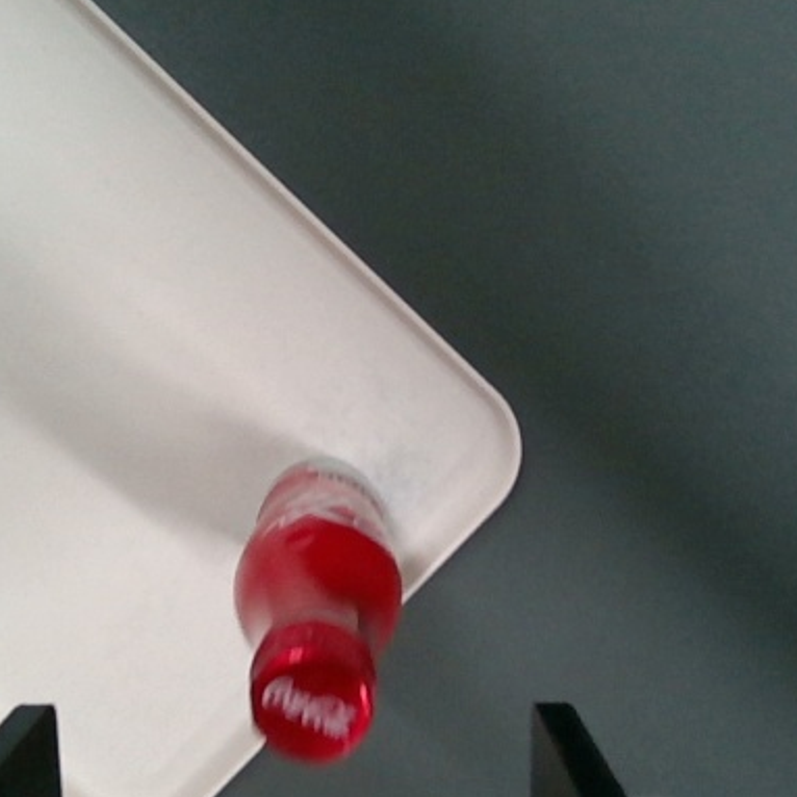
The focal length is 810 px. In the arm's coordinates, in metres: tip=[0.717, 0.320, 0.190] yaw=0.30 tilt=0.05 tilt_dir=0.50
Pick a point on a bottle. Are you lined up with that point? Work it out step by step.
Bottle: at (319, 577)
Spot straight below the gripper: (288, 678)
Offset right in the image ≈ 0.008 m
Offset up in the image ≈ 0.009 m
Image right, in the arm's axes = (cos(yaw), sin(yaw)) = (cos(0.30), sin(0.30)) = (0.955, 0.296)
Image up, in the arm's axes = (-sin(yaw), cos(yaw)) = (-0.296, 0.955)
Move = offset right × image right + offset up × image up = 0.008 × (0.955, 0.296) + 0.009 × (-0.296, 0.955) = (0.005, 0.011) m
Target = tip + move = (0.717, 0.320) + (0.005, 0.011) = (0.722, 0.331) m
Distance to move = √(0.005² + 0.011²) = 0.012 m
Lined up (within 0.02 m)? 0.012 < 0.02, so yes
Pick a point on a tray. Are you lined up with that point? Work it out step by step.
Tray: at (5, 333)
Spot straight below the gripper: (288, 678)
Offset right in the image ≈ -0.119 m
Offset up in the image ≈ 0.081 m
Image right, in the arm's axes = (cos(yaw), sin(yaw)) = (cos(0.30), sin(0.30)) = (0.955, 0.296)
Image up, in the arm's axes = (-sin(yaw), cos(yaw)) = (-0.296, 0.955)
Move = offset right × image right + offset up × image up = -0.119 × (0.955, 0.296) + 0.081 × (-0.296, 0.955) = (-0.138, 0.042) m
Target = tip + move = (0.717, 0.320) + (-0.138, 0.042) = (0.579, 0.362) m
Distance to move = √((-0.138)² + 0.042²) = 0.144 m
Lined up (within 0.02 m)? 0.144 ≥ 0.02, so no
